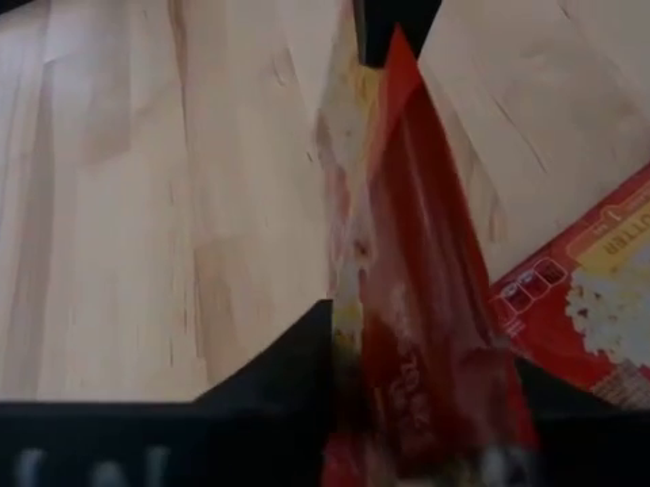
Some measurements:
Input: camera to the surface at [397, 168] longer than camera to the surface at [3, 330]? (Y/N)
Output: N
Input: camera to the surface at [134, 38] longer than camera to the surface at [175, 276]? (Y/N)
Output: Y
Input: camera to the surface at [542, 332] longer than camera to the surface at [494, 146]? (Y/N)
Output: N
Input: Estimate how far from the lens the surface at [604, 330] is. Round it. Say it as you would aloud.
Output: nineteen centimetres
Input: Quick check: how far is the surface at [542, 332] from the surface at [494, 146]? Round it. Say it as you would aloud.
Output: twelve centimetres
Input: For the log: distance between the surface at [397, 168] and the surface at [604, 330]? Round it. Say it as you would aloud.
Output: seventeen centimetres
